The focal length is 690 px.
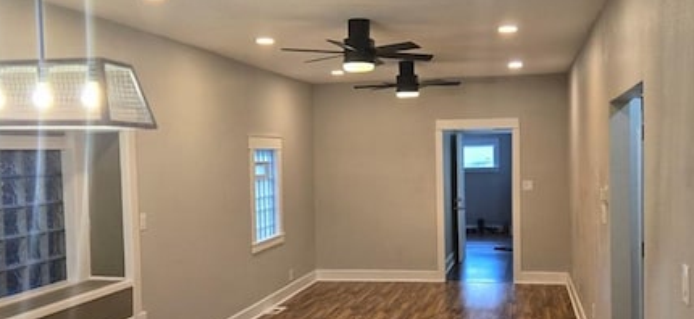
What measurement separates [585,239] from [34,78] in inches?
171

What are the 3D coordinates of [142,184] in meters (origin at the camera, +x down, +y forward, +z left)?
(0.17, 4.58, 1.34)

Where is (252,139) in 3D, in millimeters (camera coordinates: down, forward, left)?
(-184, 6367, 864)

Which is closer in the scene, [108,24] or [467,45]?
[108,24]

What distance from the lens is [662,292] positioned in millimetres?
2469

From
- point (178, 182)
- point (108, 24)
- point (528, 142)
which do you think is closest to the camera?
point (108, 24)

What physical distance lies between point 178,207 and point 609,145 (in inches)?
118

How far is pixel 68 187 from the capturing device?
13.8 feet

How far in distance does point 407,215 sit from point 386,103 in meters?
1.32

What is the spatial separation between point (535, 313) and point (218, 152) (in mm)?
3165

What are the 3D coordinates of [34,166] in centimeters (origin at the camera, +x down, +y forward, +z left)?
(4, 398, 177)

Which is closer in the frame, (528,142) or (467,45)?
(467,45)

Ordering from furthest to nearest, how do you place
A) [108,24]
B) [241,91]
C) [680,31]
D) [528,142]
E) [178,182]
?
[528,142], [241,91], [178,182], [108,24], [680,31]

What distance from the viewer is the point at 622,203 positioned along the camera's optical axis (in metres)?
3.68

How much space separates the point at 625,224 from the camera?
3.67 m

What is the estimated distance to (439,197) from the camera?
25.9 ft

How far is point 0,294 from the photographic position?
3.65m

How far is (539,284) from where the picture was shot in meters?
7.52

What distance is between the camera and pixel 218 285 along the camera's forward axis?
562cm

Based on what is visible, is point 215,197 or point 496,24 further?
point 215,197

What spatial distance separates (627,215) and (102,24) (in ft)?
10.5

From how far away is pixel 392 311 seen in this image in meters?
6.41

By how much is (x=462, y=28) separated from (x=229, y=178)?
239 centimetres
